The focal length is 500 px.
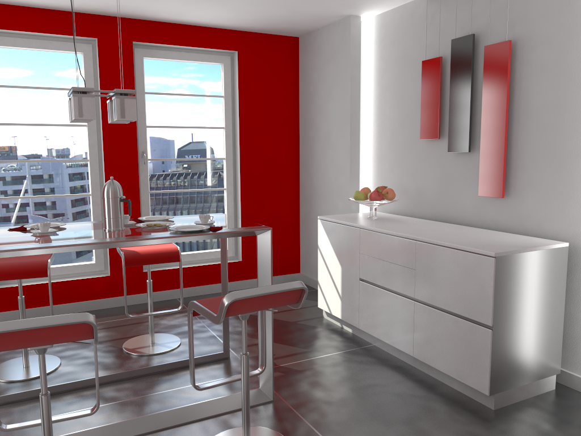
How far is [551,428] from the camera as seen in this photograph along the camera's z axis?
2.56 metres

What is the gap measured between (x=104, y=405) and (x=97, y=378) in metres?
0.80

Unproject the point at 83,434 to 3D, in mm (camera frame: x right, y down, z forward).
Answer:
(-1015, 1062, 2469)

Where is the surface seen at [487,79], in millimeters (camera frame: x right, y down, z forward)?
(1307, -923, 3346)

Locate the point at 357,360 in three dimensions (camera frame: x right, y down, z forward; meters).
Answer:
(0.46, 0.97, 3.42)

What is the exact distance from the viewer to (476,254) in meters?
2.73

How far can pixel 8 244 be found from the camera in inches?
89.7

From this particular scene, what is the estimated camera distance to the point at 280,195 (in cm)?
534

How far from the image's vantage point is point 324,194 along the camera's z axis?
5.00 metres

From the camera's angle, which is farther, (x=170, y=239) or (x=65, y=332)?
(x=170, y=239)

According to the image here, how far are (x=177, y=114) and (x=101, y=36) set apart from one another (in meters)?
0.94

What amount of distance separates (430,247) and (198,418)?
1.64m

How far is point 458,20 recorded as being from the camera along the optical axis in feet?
11.8

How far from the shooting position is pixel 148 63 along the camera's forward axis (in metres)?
4.70

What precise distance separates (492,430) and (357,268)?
148 centimetres

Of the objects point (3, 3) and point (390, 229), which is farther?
point (3, 3)

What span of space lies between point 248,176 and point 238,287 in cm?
115

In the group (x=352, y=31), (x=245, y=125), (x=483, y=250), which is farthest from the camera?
(x=245, y=125)

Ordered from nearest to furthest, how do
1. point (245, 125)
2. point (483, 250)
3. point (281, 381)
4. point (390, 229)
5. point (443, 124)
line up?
point (483, 250) → point (281, 381) → point (390, 229) → point (443, 124) → point (245, 125)

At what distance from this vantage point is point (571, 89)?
9.52 ft

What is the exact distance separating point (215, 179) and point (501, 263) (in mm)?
3163

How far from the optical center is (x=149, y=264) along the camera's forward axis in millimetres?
3473

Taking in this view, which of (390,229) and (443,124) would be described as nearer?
(390,229)
